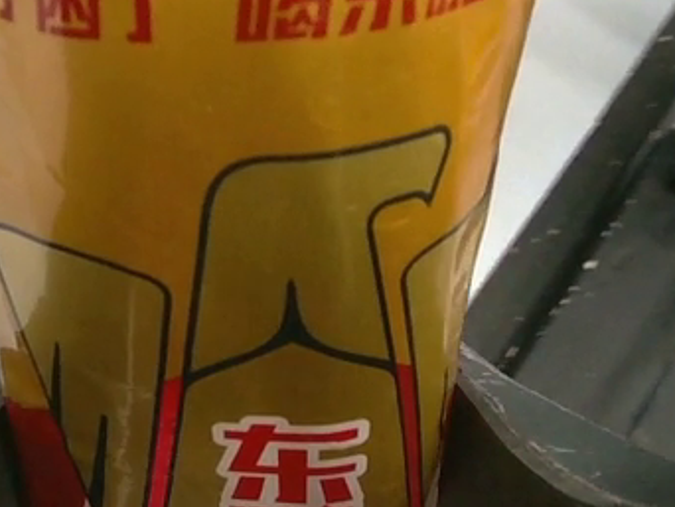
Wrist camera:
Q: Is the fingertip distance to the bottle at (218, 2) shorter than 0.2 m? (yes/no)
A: yes
